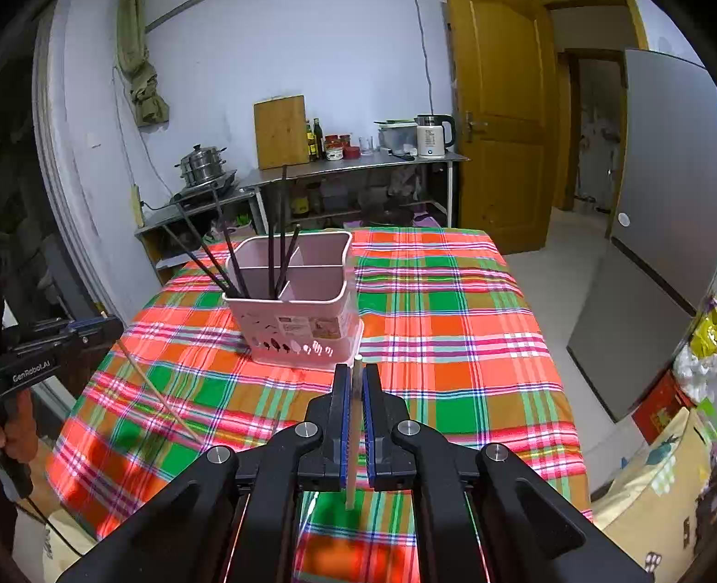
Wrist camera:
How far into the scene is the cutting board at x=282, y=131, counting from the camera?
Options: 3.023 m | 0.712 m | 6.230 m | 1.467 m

1.467 m

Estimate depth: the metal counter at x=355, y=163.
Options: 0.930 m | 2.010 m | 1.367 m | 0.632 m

1.367 m

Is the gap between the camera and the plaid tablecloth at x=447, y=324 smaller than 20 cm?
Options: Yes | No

No

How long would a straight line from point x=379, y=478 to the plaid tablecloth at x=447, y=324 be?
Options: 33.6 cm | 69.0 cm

33.6 cm

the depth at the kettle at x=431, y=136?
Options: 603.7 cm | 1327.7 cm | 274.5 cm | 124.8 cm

124.8 cm

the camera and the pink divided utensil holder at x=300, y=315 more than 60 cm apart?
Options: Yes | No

No

